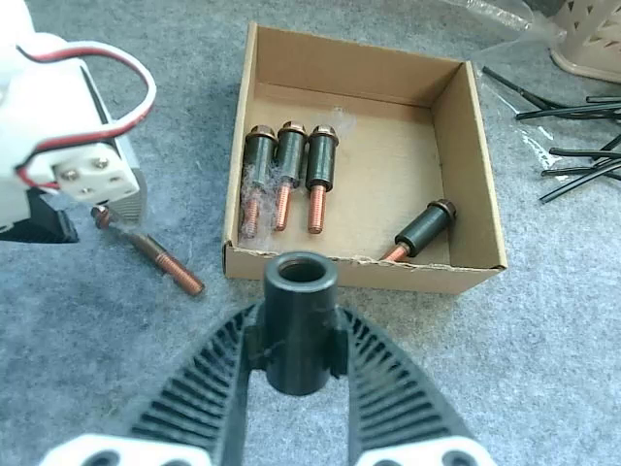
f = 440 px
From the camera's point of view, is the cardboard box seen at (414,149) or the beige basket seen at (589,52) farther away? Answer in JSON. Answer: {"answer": "beige basket"}
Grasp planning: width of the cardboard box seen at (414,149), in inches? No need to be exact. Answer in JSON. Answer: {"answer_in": 6}
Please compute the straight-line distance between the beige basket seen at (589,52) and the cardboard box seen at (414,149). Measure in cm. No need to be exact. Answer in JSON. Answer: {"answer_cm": 20}
